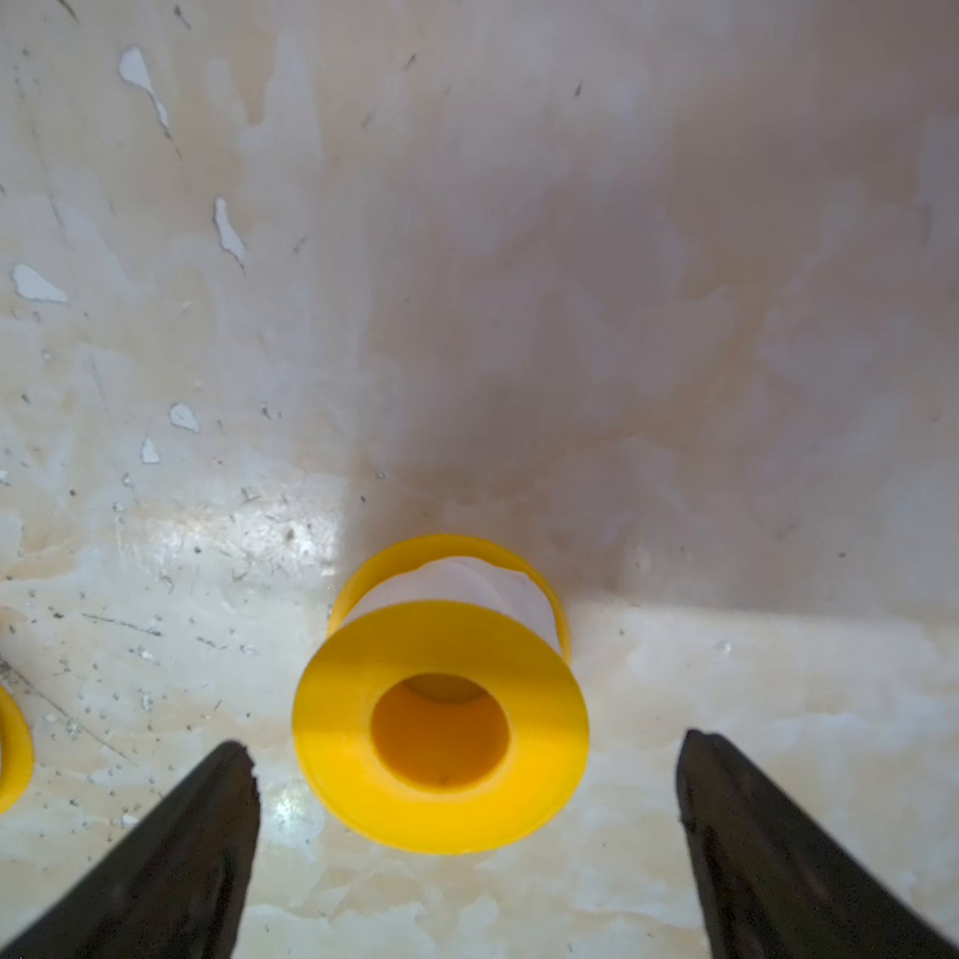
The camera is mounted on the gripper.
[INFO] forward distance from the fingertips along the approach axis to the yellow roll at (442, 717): 21 millimetres
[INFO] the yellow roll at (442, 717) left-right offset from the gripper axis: left by 7 millimetres
